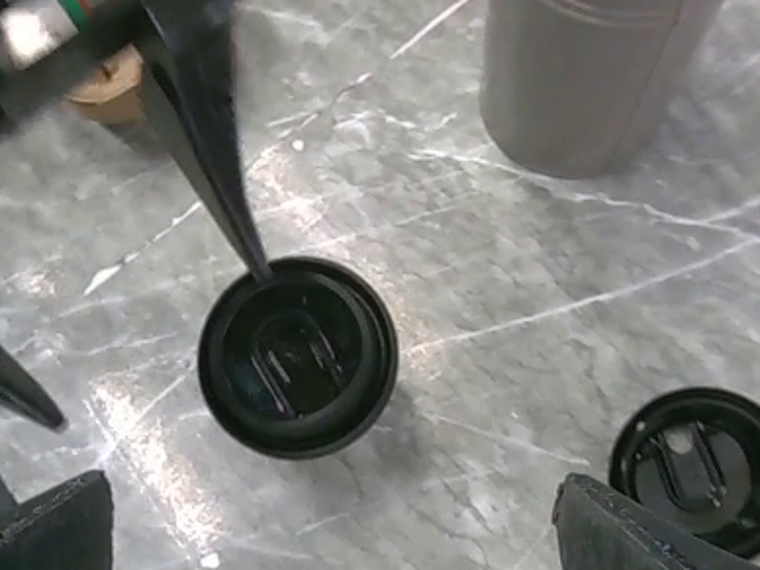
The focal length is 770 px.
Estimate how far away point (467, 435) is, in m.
0.416
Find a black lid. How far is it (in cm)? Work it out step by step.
Position in the image: (296, 345)
Edge pixels: (298, 257), (298, 457)
Size in pixels = 457 - 257 = 200 px
Physical size ~ 8.6 cm
Depth = focal length * physical size / size in pixels = 770 * 8.6 / 200 = 33.1 cm
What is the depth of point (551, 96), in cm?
36.2
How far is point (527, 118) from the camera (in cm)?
39.3
